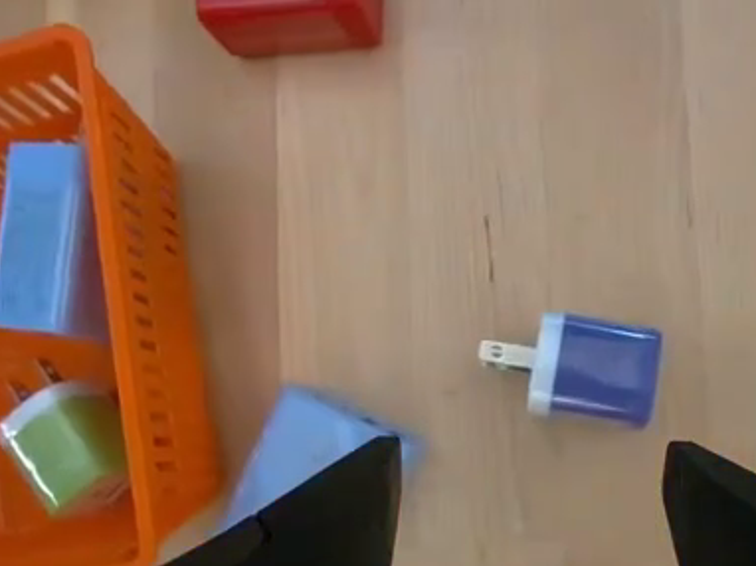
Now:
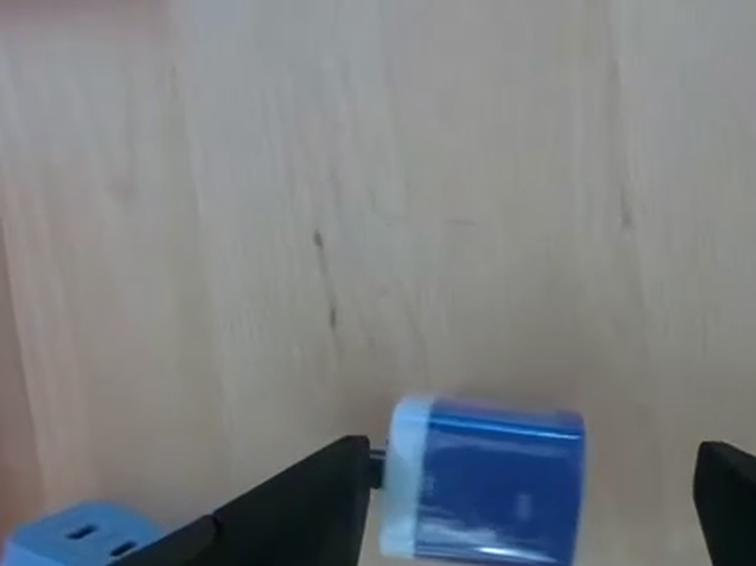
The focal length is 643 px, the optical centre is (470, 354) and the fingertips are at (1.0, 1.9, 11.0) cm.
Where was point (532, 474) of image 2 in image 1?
[628, 357]
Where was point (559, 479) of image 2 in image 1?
[645, 362]
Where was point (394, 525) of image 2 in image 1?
[539, 389]
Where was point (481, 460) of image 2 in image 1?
[596, 348]
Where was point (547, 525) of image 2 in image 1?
[635, 390]
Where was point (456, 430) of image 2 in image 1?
[581, 329]
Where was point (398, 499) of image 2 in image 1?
[542, 369]
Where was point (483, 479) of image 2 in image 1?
[596, 360]
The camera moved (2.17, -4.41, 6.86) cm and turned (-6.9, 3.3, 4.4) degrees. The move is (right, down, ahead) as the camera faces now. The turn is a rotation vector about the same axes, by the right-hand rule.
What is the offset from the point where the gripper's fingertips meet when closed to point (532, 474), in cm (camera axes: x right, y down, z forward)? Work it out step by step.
Same point in image 1: (628, 357)
Lens distortion: small
With the camera's turn undone = (628, 357) rotated by (6.9, -3.3, -4.4) degrees = (587, 269)
Parallax in y = 269 - 474 = -205 px
Pixels from centre = 269 - 354 = -85 px
Depth = (focal length · move down - pixels from centre · move ahead) / parallax = (643 · (-4.41) - (-85) · 6.86) / (-205) = (-2835.63 - (-583.1)) / (-205) = -2252.53 / (-205) = 11.0 cm
Right of the camera = (x - centre x) · depth / focal length = (532 - 470) · 11.0 / 643 = 1.1 cm
Down from the camera = (y - centre y) · depth / focal length = (474 - 354) · 11.0 / 643 = 2.1 cm
Offset = (right, down, depth) - fingertips = (1.1, 2.1, 11.0) - (1.0, 1.9, 11.0) = (0.1, 0.2, 0.0) cm
Between the fingers? yes
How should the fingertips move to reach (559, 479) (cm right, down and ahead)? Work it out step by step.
Same point in image 1: (645, 362)
Lens distortion: small
With the camera's turn undone = (645, 362) rotated by (6.9, -3.3, -4.4) degrees = (604, 273)
Parallax in y = 273 - 479 = -206 px
Pixels from centre = 273 - 354 = -81 px
Depth = (focal length · move down - pixels from centre · move ahead) / parallax = (643 · (-4.41) - (-81) · 6.86) / (-206) = (-2835.63 - (-555.66)) / (-206) = -2279.97 / (-206) = 11.1 cm
Right of the camera = (x - centre x) · depth / focal length = (559 - 470) · 11.1 / 643 = 1.5 cm
Down from the camera = (y - centre y) · depth / focal length = (479 - 354) · 11.1 / 643 = 2.2 cm
Offset = (right, down, depth) - fingertips = (1.5, 2.2, 11.1) - (1.0, 1.9, 11.0) = (0.5, 0.3, 0.1) cm
Between the fingers? yes
